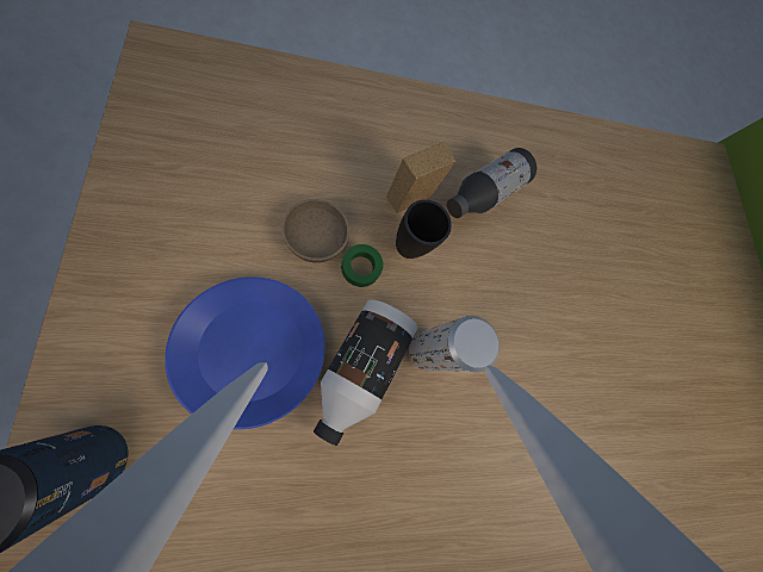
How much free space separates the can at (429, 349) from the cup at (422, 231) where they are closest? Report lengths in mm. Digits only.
92
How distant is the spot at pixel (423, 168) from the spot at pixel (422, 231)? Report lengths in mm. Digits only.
90
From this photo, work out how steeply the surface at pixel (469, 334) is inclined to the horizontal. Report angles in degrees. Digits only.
0
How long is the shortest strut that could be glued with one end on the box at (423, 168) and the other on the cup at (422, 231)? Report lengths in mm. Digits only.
22
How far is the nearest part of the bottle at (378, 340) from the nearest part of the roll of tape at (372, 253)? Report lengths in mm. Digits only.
27
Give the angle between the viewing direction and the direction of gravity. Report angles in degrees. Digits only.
19
